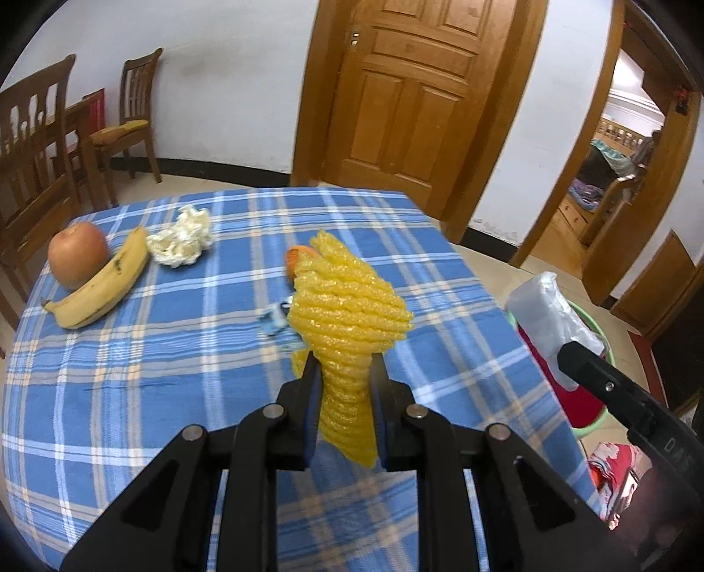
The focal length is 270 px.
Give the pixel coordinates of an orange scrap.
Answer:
[299, 258]

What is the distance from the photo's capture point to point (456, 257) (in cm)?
33.0

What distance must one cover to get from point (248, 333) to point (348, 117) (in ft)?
4.798

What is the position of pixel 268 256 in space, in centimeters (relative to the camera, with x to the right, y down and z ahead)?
(-8.0, -3.4, 26.2)

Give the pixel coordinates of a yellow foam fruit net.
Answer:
[348, 304]

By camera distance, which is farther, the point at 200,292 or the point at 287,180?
the point at 287,180

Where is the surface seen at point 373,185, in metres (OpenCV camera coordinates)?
(0.145, -0.623, 1.515)

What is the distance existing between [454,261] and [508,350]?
134mm

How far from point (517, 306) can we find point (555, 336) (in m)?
0.029

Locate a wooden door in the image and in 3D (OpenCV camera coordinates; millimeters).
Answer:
(409, 93), at (315, -1022, 1097)

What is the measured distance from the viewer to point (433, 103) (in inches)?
43.29

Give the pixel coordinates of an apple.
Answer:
(78, 253)

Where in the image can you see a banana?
(104, 282)

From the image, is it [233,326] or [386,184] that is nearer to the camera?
[233,326]

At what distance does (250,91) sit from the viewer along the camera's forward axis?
102.7 centimetres

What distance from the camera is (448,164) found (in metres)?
1.306

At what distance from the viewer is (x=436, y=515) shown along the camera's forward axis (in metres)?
0.040

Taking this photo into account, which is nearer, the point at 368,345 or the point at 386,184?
the point at 368,345

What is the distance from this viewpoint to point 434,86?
1031 mm

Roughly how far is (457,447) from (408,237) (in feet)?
0.985

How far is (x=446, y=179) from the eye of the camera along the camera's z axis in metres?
1.366

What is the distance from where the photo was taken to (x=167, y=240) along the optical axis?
0.212m

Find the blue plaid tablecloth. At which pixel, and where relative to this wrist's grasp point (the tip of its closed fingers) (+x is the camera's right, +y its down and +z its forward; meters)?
(198, 352), offset (-0.112, 0.011, 0.046)
